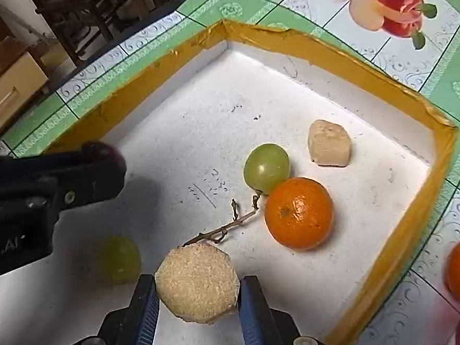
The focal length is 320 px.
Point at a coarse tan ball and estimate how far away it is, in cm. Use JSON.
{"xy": [197, 284], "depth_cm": 11.4}
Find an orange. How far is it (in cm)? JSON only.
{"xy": [299, 206], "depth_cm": 14.5}
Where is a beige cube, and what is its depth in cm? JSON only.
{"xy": [328, 140], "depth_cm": 17.0}
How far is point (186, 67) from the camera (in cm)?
22.7
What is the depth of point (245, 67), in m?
0.231
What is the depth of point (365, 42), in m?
0.215
